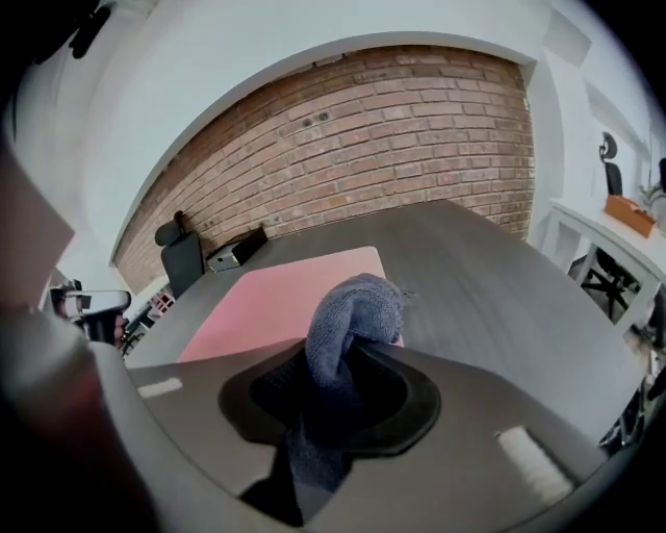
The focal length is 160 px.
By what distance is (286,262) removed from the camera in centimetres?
49.3

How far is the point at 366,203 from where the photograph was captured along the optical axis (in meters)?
0.664

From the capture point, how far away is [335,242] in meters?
0.517

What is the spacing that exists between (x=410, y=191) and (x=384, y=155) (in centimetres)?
18.6

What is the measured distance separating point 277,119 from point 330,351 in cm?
81.2

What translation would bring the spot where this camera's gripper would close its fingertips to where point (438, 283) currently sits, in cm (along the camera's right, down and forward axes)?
(19.4, -1.3, 13.7)

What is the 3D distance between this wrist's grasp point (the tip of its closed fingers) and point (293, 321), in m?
0.182

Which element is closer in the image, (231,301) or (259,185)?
(231,301)

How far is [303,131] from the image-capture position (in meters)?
0.537

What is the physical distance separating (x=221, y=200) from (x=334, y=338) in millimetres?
965

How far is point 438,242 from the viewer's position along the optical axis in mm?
346

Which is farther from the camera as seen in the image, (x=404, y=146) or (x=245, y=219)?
(x=245, y=219)

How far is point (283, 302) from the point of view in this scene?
32.2cm

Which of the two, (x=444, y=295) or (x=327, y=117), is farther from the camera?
(x=327, y=117)

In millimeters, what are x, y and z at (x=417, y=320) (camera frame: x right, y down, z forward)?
(123, 86, 202)

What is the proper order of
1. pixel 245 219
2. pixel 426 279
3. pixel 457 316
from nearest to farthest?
pixel 457 316, pixel 426 279, pixel 245 219

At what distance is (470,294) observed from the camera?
0.659 ft

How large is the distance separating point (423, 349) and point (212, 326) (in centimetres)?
43.0

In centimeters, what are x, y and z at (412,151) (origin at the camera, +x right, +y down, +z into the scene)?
(32.8, -44.4, 52.4)

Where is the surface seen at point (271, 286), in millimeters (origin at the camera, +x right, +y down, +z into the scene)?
(-159, 68, 393)

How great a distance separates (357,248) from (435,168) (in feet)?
1.707

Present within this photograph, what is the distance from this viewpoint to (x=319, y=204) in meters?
0.693

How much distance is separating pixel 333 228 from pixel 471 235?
481mm

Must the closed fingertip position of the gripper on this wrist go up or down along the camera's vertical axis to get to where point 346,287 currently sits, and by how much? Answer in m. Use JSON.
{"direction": "up", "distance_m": 0.036}

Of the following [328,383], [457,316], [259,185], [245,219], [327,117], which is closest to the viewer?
[328,383]

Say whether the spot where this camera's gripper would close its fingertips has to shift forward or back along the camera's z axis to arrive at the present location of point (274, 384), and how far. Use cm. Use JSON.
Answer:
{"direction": "back", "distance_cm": 4.6}

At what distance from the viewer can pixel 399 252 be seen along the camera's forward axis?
1.180 feet
